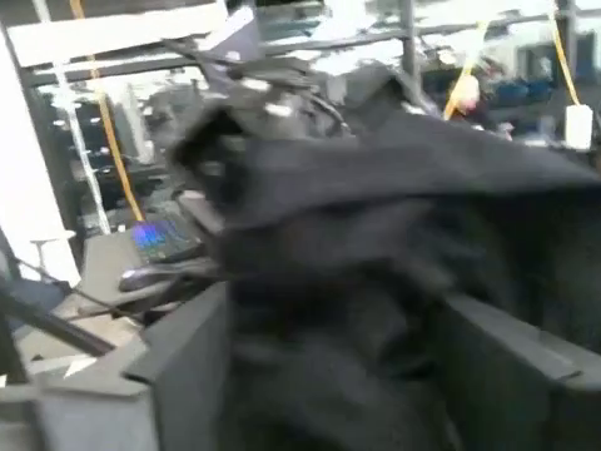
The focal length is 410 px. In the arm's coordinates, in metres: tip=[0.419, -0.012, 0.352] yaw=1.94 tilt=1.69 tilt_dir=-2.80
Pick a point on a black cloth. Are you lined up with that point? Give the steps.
Black cloth: pixel (387, 214)
Where the gripper would land if lowered straight down: (330, 295)
Offset right in the image: about 0.016 m
Offset up in the image: about -0.006 m, after correcting for the viewing angle (in raw pixels, the point is above the landing spot)
Image right, in the arm's axes = (cos(yaw), sin(yaw)) = (cos(1.94), sin(1.94)) = (-0.361, 0.933)
Image up, in the arm's axes = (-sin(yaw), cos(yaw)) = (-0.933, -0.361)
Move = offset right * image right + offset up * image up = 0.016 * (-0.361, 0.933) + (-0.006) * (-0.933, -0.361) = (0.000, 0.017) m
Goal = tip + move = (0.419, -0.012) + (0.000, 0.017) = (0.419, 0.005) m
Length of the move = sqrt(0.000^2 + 0.017^2) = 0.017 m
Lined up (within 0.02 m)? 0.017 < 0.02, so yes
